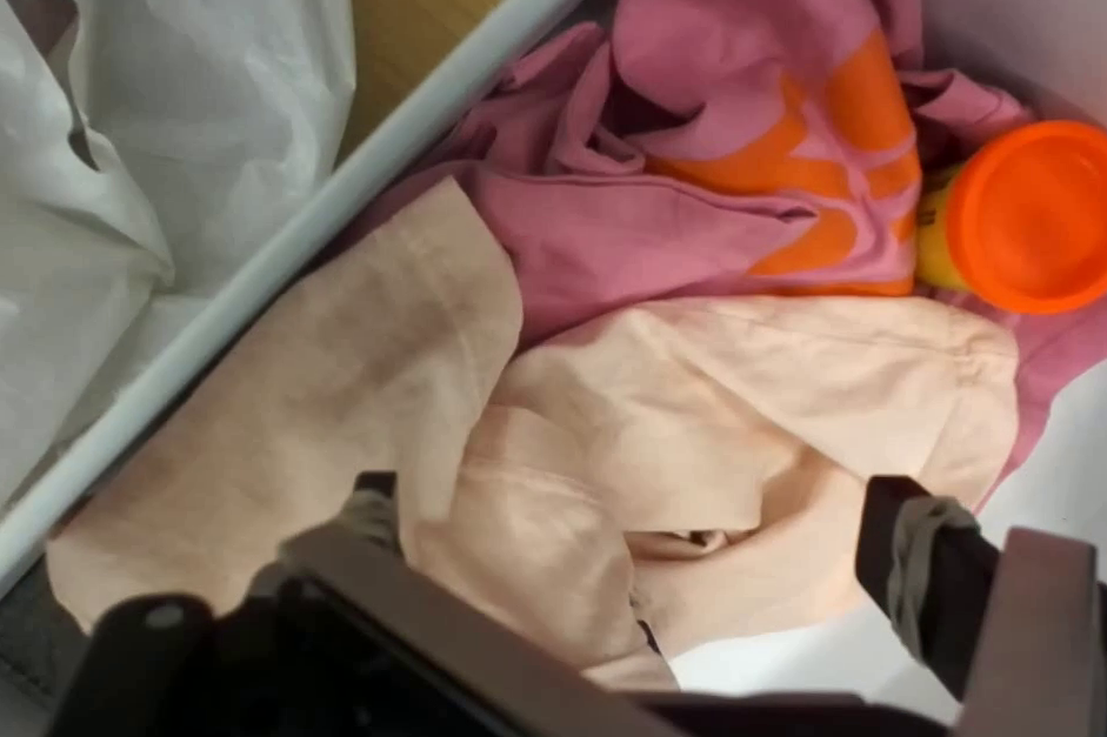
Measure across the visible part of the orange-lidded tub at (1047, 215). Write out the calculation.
Physical span ≈ 5.0 cm
Edges: (1028, 313), (1035, 122)
Span in the image = √((1035 − 1028)² + (313 − 122)²) = 191 px
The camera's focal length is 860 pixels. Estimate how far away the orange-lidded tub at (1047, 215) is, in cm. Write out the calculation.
Depth = focal length × physical span / span in the image = 860 × 5.0 / 191 = 22.5 cm
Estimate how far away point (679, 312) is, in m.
0.252
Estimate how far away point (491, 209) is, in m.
0.237
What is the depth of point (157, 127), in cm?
21.3
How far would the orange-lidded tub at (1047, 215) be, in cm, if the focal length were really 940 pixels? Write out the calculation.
Depth = focal length × physical span / span in the image = 940 × 5.0 / 191 = 24.6 cm
